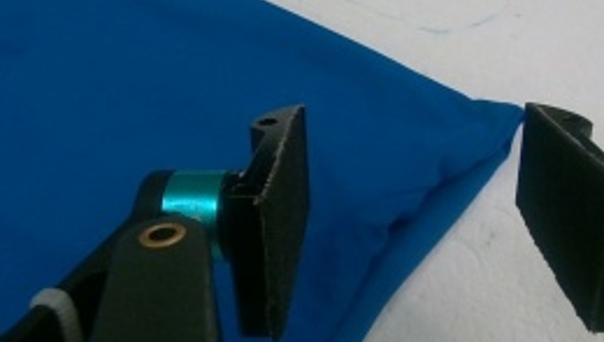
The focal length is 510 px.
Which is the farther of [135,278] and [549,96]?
[549,96]

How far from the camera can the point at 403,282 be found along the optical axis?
6.20 inches

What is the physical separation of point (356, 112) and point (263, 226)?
0.411ft

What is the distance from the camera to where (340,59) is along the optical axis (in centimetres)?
21.4

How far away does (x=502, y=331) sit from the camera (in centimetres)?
14.6

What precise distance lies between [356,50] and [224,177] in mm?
142

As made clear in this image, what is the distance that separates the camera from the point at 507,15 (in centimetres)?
22.8

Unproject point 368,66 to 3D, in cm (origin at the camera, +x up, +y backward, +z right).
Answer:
(4.4, -21.0, 2.8)

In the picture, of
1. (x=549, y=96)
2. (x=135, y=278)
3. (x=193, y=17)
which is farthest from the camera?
(x=193, y=17)

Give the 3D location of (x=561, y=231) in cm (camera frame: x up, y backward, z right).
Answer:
(-1.2, -9.1, 4.9)

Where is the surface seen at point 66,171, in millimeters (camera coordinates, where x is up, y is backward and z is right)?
(0, -192, -84)

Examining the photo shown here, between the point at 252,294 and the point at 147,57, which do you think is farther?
the point at 147,57

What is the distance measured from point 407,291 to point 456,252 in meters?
0.02

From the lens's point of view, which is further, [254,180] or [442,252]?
[442,252]

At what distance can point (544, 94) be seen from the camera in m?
0.20

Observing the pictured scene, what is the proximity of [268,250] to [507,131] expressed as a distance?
13.4 centimetres

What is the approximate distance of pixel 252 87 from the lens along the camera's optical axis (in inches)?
8.14

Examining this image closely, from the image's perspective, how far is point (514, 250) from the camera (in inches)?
6.29

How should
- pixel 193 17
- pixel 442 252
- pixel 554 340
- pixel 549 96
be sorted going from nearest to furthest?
1. pixel 554 340
2. pixel 442 252
3. pixel 549 96
4. pixel 193 17

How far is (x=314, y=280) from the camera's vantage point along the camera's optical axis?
16.0 cm

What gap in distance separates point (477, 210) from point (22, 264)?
0.15m

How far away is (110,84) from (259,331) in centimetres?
15.8

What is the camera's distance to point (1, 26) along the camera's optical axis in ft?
0.81
